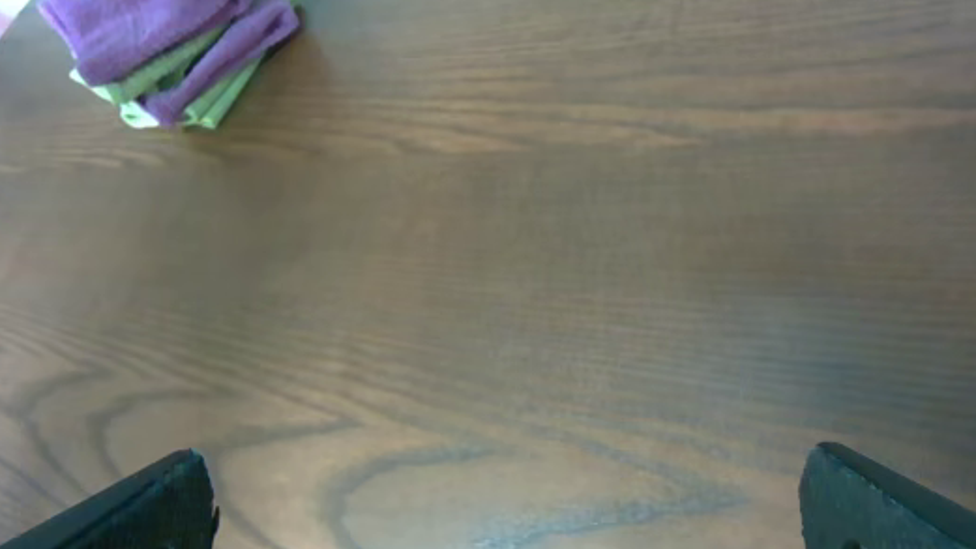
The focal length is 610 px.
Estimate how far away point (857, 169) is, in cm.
28.8
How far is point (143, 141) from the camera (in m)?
0.552
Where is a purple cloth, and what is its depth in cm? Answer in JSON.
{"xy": [268, 23], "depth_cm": 50.9}
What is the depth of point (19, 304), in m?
0.511
